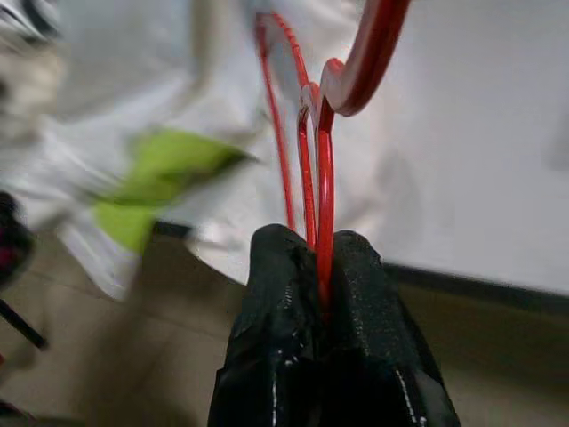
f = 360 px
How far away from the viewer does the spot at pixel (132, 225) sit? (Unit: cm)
~24.7cm
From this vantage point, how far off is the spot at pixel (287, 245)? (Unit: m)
~0.076m
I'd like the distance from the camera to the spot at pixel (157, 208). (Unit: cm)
~24.4cm
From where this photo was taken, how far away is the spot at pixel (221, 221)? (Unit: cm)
~21.9cm
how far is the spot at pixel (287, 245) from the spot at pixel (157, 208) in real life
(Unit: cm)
~19.0cm
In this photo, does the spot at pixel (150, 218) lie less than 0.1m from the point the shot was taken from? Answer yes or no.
no
